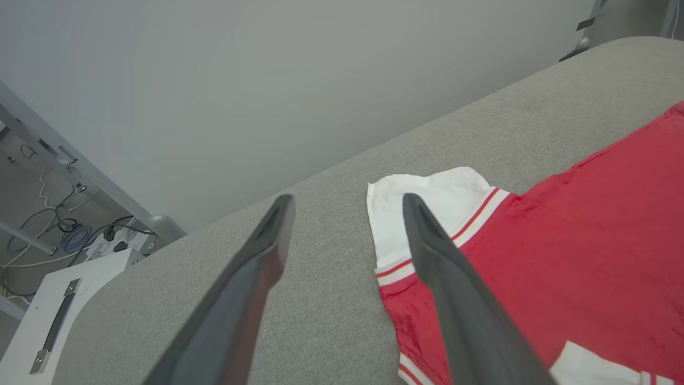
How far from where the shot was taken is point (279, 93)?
0.507m

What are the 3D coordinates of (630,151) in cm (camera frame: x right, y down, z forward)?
(32.4, -4.6, 29.4)

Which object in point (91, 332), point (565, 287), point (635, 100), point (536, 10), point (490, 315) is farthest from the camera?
point (536, 10)

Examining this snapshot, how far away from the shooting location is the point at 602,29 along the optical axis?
72.7 centimetres

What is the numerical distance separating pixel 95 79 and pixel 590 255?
65.0 centimetres

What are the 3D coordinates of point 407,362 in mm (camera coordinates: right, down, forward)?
(51, 132, 213)

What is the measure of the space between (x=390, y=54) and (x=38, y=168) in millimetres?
2092

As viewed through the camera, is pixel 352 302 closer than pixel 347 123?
Yes

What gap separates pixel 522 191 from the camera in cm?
29.3

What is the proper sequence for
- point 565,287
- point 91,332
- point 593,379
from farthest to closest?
point 91,332, point 565,287, point 593,379

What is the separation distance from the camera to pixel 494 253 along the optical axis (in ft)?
0.832

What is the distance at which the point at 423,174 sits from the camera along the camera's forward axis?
1.127 ft

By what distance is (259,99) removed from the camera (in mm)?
501

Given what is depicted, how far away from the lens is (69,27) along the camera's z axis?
33.3cm

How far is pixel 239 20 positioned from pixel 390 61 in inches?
11.59

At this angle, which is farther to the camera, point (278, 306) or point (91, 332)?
point (91, 332)

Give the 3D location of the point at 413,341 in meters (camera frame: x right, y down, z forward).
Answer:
(0.058, 0.120, 0.222)

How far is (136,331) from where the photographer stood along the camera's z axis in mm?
289

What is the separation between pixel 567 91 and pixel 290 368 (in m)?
0.520

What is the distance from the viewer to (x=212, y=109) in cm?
48.0

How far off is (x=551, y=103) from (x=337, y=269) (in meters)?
0.391

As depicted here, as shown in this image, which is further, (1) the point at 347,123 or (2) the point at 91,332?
(1) the point at 347,123

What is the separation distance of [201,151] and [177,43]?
19.9 centimetres
